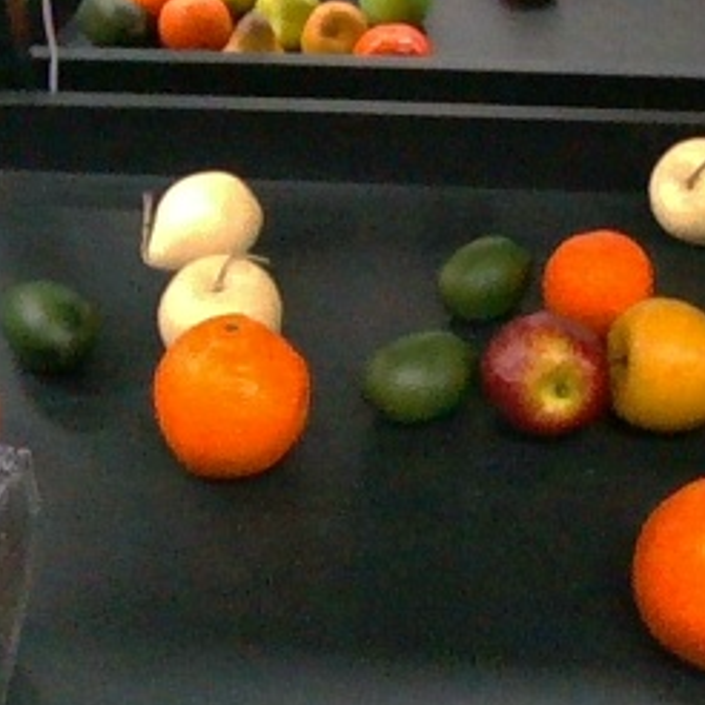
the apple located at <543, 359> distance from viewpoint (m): 0.72
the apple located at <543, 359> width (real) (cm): 8
